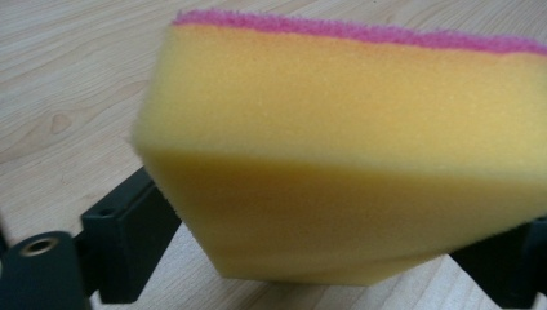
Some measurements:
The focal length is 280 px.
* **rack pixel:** not in this picture
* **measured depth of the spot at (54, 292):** 5.1 centimetres
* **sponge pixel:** (348, 149)
